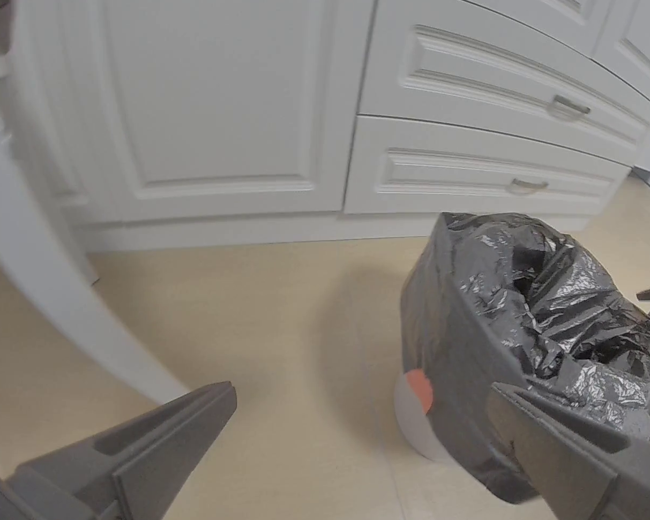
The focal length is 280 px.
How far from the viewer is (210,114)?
34.0cm

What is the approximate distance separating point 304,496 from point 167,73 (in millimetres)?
548

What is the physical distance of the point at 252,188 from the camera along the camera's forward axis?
0.440 m

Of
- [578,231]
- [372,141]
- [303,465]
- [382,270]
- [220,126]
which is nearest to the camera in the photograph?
[303,465]

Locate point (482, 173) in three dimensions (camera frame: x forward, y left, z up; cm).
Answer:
(45.3, -29.2, 16.4)

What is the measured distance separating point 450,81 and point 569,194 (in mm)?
475

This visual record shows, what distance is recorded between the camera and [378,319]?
1.467 feet

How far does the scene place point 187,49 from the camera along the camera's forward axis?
272 millimetres

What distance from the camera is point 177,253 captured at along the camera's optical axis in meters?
0.521

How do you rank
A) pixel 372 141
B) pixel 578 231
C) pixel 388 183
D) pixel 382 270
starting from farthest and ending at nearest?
pixel 578 231
pixel 382 270
pixel 388 183
pixel 372 141

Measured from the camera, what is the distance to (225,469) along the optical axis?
29.3 cm

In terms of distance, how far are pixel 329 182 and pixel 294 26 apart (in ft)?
0.775

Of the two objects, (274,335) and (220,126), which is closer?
(220,126)

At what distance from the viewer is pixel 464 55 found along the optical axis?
0.298 metres

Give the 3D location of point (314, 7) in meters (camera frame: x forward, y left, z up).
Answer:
(0.253, 0.022, 0.294)

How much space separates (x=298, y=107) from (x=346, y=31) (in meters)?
0.117

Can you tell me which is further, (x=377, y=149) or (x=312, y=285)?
(x=312, y=285)

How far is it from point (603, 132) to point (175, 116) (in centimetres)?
81.0

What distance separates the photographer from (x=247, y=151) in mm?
389

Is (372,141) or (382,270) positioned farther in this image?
(382,270)

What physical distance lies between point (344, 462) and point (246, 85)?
495mm

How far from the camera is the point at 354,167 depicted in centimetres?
42.8

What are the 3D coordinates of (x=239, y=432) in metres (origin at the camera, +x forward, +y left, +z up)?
(0.327, 0.117, -0.225)
